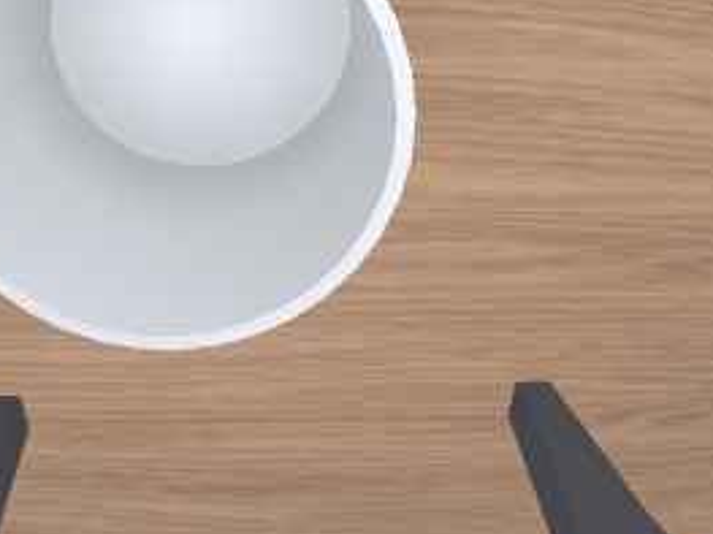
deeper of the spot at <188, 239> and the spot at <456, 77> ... the spot at <456, 77>
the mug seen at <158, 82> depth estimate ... 195 millimeters
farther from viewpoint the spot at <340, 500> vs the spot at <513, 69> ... the spot at <340, 500>
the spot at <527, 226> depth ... 231 millimeters
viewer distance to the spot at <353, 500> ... 284 millimeters
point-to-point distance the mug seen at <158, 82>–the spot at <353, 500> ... 174 millimeters
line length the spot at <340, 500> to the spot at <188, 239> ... 153 millimeters
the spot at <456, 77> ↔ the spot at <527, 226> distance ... 53 millimeters
